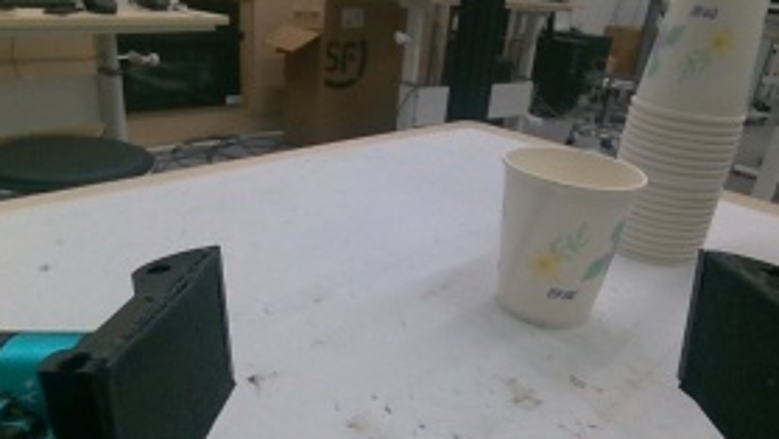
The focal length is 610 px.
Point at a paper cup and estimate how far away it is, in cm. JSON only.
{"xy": [696, 79], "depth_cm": 36.5}
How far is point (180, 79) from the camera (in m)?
2.493
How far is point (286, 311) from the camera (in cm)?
30.8
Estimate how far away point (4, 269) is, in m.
0.316
